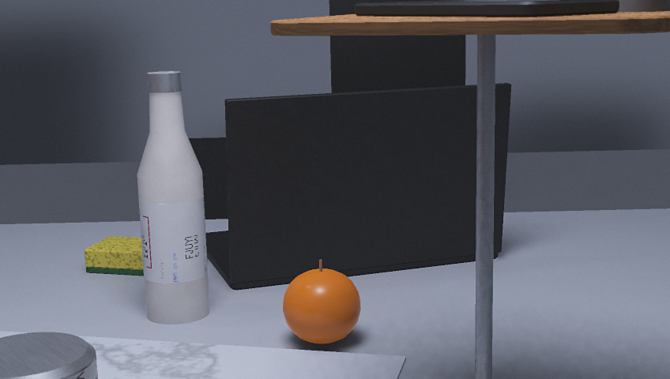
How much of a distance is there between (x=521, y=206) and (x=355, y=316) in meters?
3.286

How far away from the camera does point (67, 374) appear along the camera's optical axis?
48.4 centimetres

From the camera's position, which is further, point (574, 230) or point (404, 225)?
point (574, 230)

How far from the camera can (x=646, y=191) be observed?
4.228 metres

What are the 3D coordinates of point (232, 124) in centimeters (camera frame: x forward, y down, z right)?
(92.3, -6.4, -10.0)

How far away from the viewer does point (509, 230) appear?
1190mm

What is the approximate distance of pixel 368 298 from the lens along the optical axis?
0.938m

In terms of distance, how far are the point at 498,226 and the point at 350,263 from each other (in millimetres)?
177

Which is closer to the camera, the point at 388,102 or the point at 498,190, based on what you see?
the point at 388,102

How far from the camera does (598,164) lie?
4.900 metres

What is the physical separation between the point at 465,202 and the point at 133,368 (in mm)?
425

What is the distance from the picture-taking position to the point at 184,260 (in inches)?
34.16

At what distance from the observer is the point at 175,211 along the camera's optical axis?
0.856 metres

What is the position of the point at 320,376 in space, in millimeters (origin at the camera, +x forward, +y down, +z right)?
(744, 147, -12)

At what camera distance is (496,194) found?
1041 mm

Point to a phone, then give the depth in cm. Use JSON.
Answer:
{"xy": [487, 8], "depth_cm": 50.3}

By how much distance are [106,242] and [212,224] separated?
211 mm

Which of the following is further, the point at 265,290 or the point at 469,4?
the point at 265,290
